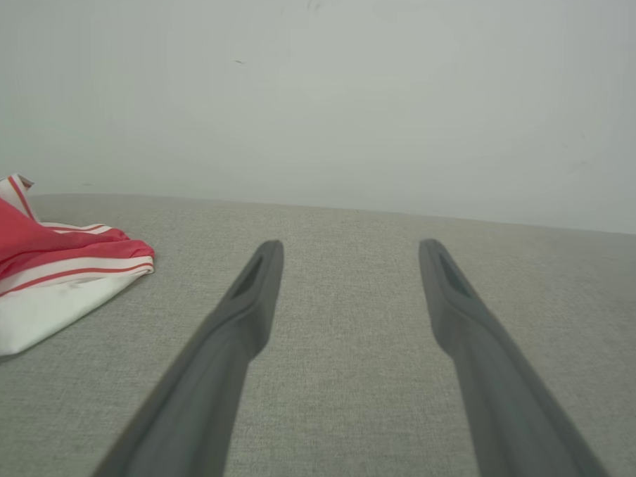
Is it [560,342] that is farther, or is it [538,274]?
[538,274]

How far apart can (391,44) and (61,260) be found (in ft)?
1.642

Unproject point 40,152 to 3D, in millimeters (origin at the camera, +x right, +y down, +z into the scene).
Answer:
(-466, -146, 619)

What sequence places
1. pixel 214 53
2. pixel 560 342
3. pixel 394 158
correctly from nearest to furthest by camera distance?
pixel 560 342
pixel 214 53
pixel 394 158

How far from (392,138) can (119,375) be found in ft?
1.672

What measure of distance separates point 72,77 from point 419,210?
2.025ft

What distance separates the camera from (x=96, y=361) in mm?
244

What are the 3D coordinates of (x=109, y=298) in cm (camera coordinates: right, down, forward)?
(-16.2, 4.7, 29.0)

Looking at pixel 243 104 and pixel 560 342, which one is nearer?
pixel 560 342

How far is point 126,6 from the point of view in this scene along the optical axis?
0.504 meters

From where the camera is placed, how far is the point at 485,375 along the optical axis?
0.202 ft

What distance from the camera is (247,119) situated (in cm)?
58.1

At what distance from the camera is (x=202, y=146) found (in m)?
0.607

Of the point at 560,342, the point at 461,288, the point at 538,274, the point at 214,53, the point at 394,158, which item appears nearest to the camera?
the point at 461,288

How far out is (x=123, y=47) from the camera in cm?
53.2

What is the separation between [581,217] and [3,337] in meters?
0.881

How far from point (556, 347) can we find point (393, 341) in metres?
0.141

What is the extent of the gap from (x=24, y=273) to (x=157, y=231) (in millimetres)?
124

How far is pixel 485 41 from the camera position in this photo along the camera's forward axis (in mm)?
504

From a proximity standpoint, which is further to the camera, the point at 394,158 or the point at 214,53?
the point at 394,158

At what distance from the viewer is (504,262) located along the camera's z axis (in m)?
0.376

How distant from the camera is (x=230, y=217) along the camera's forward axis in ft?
1.432

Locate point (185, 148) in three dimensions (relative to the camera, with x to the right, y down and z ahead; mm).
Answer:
(-223, -154, 609)
